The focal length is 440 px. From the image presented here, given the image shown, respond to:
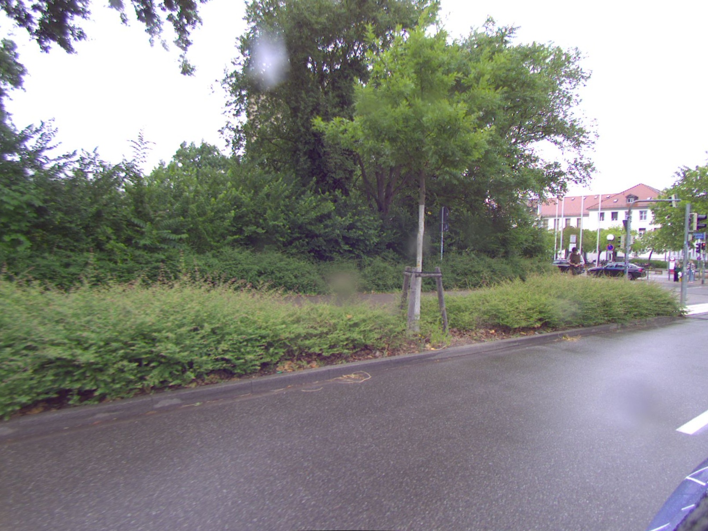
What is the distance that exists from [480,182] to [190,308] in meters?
17.6

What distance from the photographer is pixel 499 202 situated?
67.9 feet

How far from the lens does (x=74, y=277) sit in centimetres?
918

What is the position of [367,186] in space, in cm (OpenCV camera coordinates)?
(62, -358, 2069)

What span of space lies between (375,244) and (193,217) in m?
7.11

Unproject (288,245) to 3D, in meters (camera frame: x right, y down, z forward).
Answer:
(-1.98, -0.57, 13.22)

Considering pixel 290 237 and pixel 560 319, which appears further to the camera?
pixel 290 237

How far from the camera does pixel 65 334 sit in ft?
13.0

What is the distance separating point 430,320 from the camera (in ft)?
23.2

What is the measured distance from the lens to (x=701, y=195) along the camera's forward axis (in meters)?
41.3

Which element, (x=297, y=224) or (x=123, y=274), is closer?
(x=123, y=274)

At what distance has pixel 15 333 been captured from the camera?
148 inches

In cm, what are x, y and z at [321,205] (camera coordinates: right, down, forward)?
(-95, -168, 1275)

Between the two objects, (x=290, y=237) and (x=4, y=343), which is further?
(x=290, y=237)

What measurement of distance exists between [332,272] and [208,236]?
3.76 m

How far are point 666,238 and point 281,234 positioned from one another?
159ft

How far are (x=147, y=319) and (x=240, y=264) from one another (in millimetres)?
7593

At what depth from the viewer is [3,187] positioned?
9671mm

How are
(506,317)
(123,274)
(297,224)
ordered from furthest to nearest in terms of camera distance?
1. (297,224)
2. (123,274)
3. (506,317)

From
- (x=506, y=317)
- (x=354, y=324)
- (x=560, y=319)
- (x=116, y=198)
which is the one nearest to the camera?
(x=354, y=324)

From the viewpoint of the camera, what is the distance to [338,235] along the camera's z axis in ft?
47.7

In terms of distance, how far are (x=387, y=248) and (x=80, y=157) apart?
36.4ft

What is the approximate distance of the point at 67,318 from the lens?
13.6 feet
